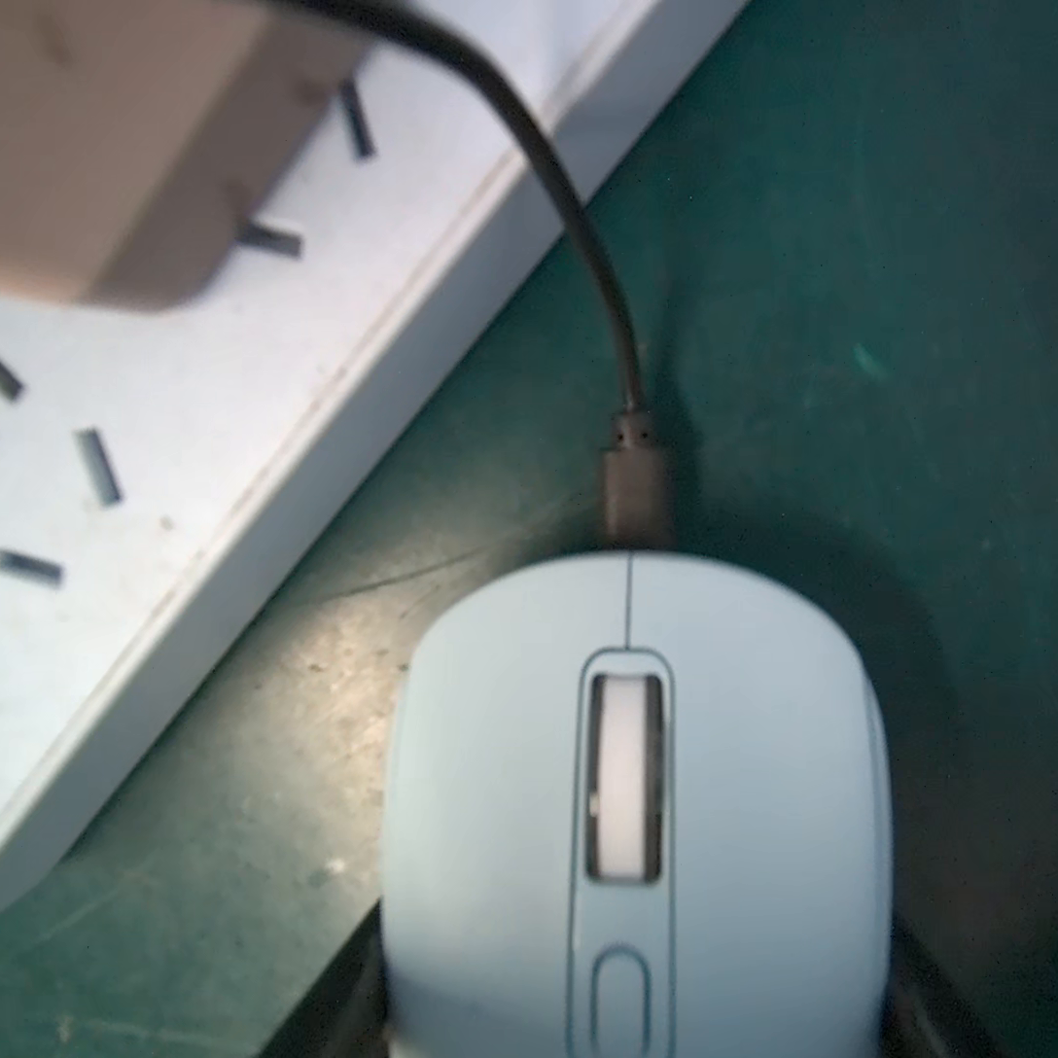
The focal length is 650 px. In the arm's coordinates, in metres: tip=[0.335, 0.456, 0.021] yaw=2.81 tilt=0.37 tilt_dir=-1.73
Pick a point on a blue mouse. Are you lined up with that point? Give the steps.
Blue mouse: pixel (632, 861)
Spot straight below the gripper: (618, 929)
Gap right in the picture: about 0.003 m
Gap up in the picture: about 0.022 m
Picture right, in the arm's axes = (cos(yaw), sin(yaw)) = (cos(2.81), sin(2.81)) = (-0.946, 0.326)
Picture up, in the arm's axes = (-sin(yaw), cos(yaw)) = (-0.326, -0.946)
Move = gap right * picture right + gap up * picture up = 0.003 * (-0.946, 0.326) + 0.022 * (-0.326, -0.946) = (-0.010, -0.020) m
New position = tip + move = (0.335, 0.456) + (-0.010, -0.020) = (0.325, 0.436) m
Length of the move = sqrt((-0.010)^2 + (-0.020)^2) = 0.022 m
Lined up (within 0.02 m)? 0.022 >= 0.02, so no
